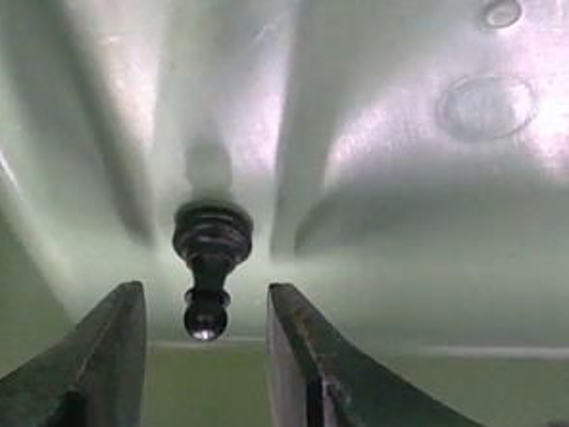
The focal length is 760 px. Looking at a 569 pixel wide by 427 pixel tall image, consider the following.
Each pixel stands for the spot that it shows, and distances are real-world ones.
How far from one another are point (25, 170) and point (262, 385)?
0.078 meters

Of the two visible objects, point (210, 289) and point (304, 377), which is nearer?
point (304, 377)

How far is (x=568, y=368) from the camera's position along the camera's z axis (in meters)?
0.176

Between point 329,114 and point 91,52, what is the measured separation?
3.9 cm

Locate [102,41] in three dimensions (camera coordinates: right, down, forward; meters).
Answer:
(-0.028, -0.026, 0.112)

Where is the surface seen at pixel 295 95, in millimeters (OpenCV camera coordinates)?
(1, -19, 120)

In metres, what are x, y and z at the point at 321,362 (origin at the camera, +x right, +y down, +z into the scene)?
(0.005, 0.020, 0.102)

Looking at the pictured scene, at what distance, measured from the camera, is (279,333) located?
0.127m

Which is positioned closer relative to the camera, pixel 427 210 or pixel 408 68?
pixel 408 68

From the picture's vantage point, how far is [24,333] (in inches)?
6.03

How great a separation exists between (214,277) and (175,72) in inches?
1.73

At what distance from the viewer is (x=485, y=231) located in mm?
146

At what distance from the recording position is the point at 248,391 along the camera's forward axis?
18.0cm

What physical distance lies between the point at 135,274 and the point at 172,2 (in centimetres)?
7.5

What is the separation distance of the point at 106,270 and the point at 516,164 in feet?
0.287

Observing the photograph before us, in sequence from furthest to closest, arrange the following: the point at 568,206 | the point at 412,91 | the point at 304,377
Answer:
the point at 568,206, the point at 412,91, the point at 304,377

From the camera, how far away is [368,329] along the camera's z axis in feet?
0.582

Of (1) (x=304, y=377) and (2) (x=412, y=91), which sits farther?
(2) (x=412, y=91)

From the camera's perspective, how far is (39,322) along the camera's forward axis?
0.527 feet

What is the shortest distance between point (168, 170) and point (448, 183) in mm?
50

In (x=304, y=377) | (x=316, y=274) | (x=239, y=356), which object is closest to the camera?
(x=304, y=377)

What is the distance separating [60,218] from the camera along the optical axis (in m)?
0.150

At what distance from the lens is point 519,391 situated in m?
0.174
